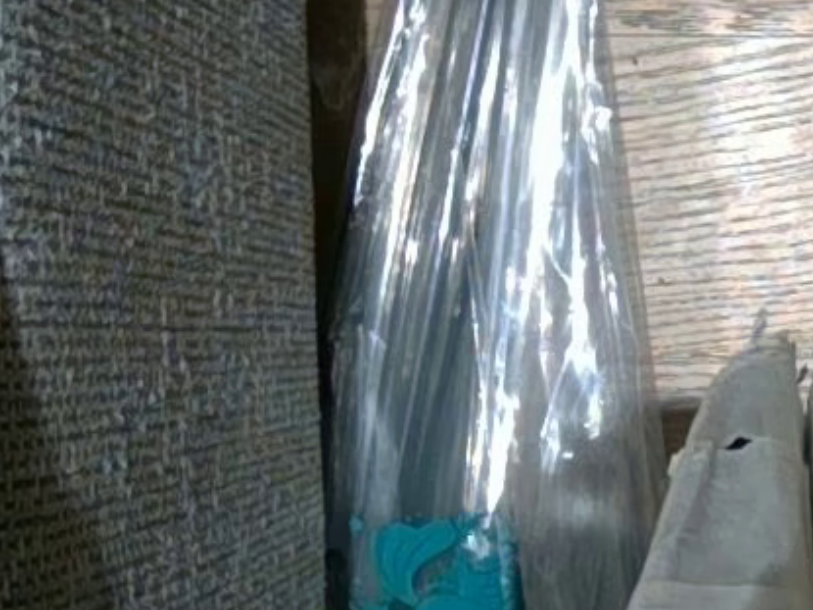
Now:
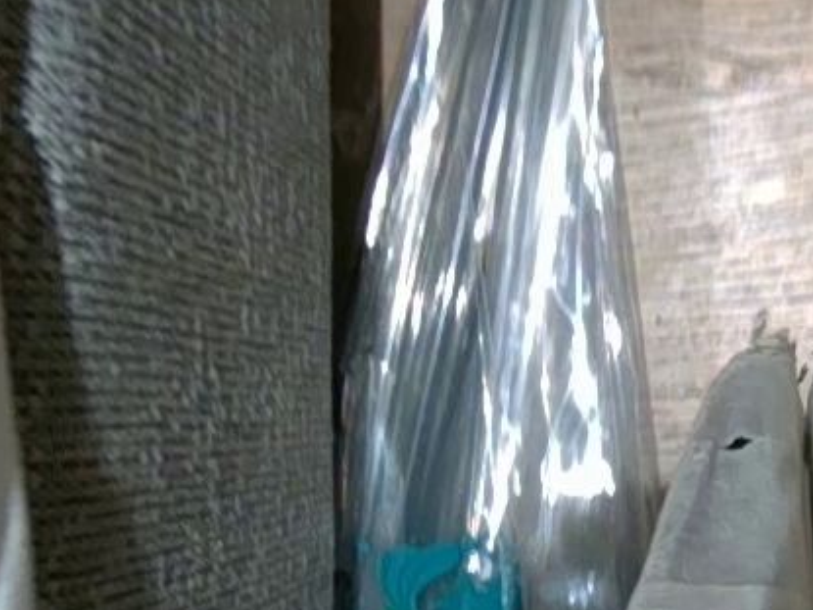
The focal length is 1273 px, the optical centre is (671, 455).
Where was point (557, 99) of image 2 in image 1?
[550, 49]
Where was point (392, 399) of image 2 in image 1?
[383, 369]
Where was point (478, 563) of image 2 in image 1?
[476, 542]
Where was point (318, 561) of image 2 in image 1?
[306, 548]
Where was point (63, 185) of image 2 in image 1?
[2, 179]
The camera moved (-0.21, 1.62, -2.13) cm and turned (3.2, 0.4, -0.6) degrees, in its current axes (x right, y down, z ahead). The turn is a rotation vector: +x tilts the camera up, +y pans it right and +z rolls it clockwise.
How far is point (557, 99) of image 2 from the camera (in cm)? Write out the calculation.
Same point in image 1: (550, 49)
Lens distortion: small
Corrected for the turn = (550, 49) rotated by (-3.2, -0.4, 0.6) degrees = (547, 125)
Disparity in y = 125 - 99 = 26 px
Pixels from centre = 125 - 455 = -330 px
Depth = (focal length × move down - pixels from centre × move ahead) / disparity = (1273 × 1.62 - (-330) × (-2.13)) / 26 = (2062.26 - 702.9) / 26 = 1359.36 / 26 = 52.3 cm
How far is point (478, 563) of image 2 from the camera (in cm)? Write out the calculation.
Same point in image 1: (476, 542)
Lens distortion: small
Corrected for the turn = (476, 542) rotated by (-3.2, -0.4, 0.6) degrees = (465, 612)
Disparity in y = 612 - 563 = 49 px
Pixels from centre = 612 - 455 = 157 px
Depth = (focal length × move down - pixels from centre × move ahead) / disparity = (1273 × 1.62 - 157 × (-2.13)) / 49 = (2062.26 - (-334.41)) / 49 = 2396.67 / 49 = 48.9 cm
